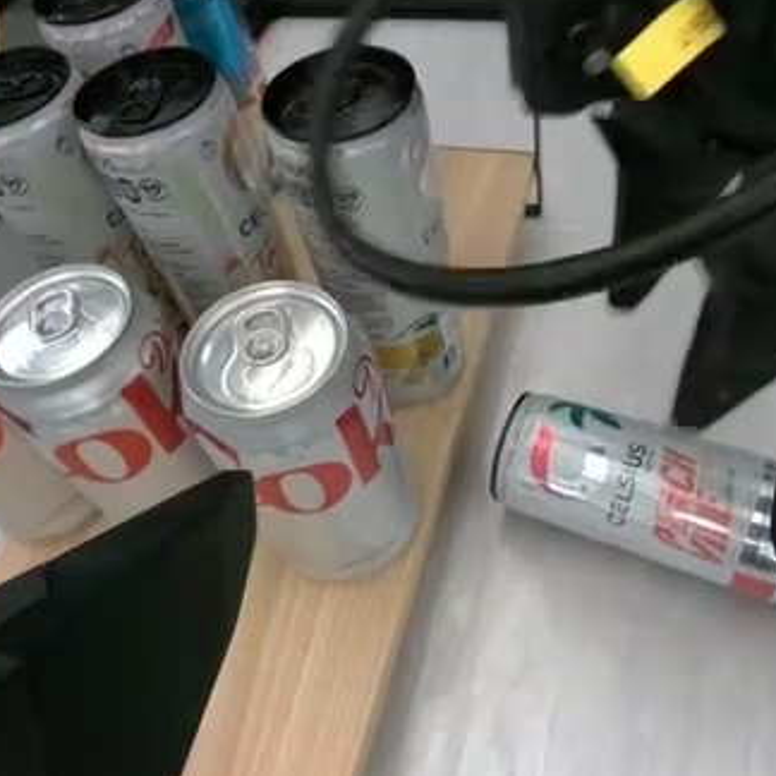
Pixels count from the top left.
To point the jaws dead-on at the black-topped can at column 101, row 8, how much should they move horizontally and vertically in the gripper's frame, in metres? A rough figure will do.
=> left by 0.15 m; up by 0.09 m
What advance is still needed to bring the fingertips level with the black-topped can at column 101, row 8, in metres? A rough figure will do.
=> about 0.26 m
